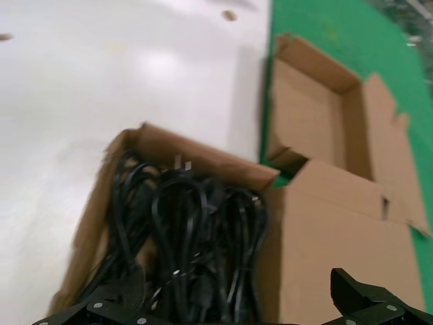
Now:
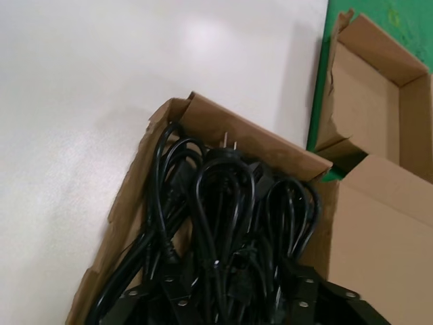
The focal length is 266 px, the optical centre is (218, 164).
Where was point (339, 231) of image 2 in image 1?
[289, 231]
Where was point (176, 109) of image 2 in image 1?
[131, 138]
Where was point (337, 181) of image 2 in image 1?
[283, 187]
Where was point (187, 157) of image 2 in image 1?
[145, 180]
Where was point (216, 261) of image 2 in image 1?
[176, 271]
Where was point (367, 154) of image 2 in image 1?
[308, 159]
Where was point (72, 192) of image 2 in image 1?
[37, 225]
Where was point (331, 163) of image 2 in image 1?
[278, 171]
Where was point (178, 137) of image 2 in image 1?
[134, 163]
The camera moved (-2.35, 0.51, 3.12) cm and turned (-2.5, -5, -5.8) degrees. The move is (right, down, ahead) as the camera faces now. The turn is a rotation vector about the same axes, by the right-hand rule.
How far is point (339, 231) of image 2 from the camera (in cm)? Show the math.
Match in image 1: (289, 231)
Lens distortion: small
Without the rotation = (289, 231) rotated by (2.5, 5, 5.8) degrees = (307, 228)
Shift in x = 307 - 339 = -32 px
Pixels from centre = 307 - 218 = 89 px
Depth = (focal length * move right - pixels from centre * move ahead) / shift = (266 * (-2.35) - 89 * 3.12) / (-32) = (-625.1 - 277.68) / (-32) = -902.78 / (-32) = 28.2 cm
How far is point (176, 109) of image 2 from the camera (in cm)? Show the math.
Match in image 1: (131, 138)
Lens distortion: small
Without the rotation = (131, 138) rotated by (2.5, 5, 5.8) degrees = (159, 120)
Shift in x = 159 - 176 = -17 px
Pixels from centre = 159 - 218 = -59 px
Depth = (focal length * move right - pixels from centre * move ahead) / shift = (266 * (-2.35) - (-59) * 3.12) / (-17) = (-625.1 - (-184.08)) / (-17) = -441.02 / (-17) = 25.9 cm
